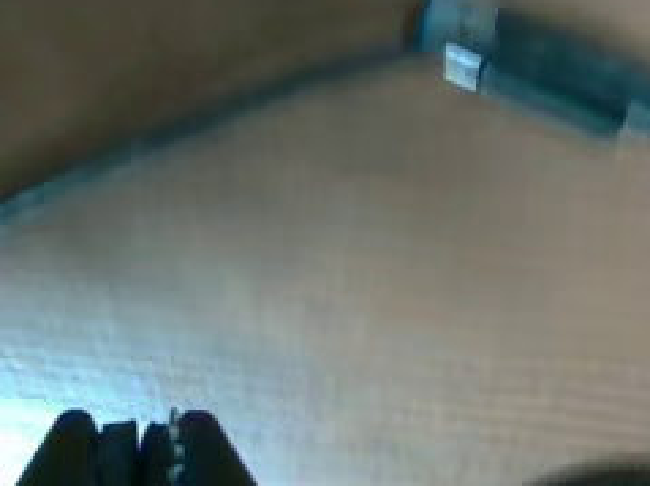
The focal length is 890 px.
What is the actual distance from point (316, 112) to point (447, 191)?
0.091ft

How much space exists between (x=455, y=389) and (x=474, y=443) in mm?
11

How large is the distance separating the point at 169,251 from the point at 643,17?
9.5cm

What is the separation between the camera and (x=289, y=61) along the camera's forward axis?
0.498ft

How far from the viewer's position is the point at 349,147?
0.518ft

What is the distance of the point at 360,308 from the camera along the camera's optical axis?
16.3 cm

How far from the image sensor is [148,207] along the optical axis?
5.85 inches

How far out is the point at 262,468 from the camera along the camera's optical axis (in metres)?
0.163

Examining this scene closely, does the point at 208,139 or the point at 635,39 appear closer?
the point at 208,139

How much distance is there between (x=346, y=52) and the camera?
0.508 feet

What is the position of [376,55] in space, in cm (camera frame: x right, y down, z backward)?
(0.8, -3.3, -15.6)

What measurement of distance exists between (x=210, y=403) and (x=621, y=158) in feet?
0.284

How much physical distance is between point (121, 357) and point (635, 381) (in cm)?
9.6

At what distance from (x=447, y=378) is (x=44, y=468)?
0.343ft

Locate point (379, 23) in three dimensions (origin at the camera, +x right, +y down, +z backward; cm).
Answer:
(0.9, -3.8, -15.6)

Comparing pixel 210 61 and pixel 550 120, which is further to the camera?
pixel 550 120

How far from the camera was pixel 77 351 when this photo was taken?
0.149m

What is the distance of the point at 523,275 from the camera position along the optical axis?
0.172 meters

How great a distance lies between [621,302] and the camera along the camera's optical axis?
7.04 inches

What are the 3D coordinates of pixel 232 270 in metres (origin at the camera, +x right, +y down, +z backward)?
(-0.016, 0.005, -0.155)
